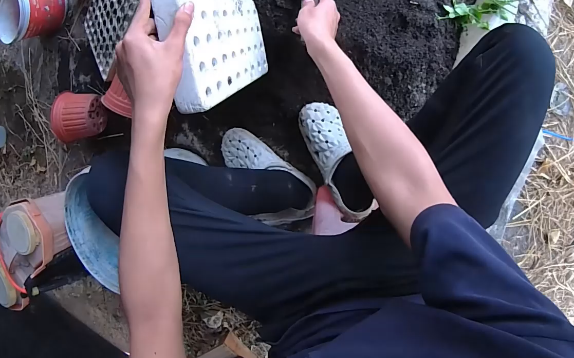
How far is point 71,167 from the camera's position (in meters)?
0.99

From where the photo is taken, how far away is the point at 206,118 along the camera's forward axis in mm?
835

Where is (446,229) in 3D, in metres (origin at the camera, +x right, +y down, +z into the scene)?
(0.150, 0.049, 0.271)

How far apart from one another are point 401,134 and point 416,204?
9.7cm

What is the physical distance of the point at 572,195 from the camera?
2.190ft

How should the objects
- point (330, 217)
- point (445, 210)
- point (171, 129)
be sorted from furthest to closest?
point (171, 129) → point (330, 217) → point (445, 210)

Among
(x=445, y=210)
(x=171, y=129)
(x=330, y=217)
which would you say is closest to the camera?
(x=445, y=210)

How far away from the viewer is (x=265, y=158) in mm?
763

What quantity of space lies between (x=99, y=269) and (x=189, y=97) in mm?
535

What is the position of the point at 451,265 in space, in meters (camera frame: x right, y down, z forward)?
(0.146, 0.079, 0.249)

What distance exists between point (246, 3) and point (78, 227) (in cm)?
63.8

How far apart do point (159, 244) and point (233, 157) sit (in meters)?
0.47

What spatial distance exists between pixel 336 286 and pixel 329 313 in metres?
0.04

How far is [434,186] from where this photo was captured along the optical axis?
0.34 meters

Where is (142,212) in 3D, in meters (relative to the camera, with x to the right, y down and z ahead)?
(-0.163, 0.038, 0.329)

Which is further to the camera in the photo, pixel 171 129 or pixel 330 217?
pixel 171 129

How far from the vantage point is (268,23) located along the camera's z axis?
1.876ft

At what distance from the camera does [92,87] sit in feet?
2.90

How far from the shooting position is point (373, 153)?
39.0 centimetres

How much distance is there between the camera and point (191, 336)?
0.99 metres

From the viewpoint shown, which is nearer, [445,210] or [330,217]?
[445,210]

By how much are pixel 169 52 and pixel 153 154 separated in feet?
0.37
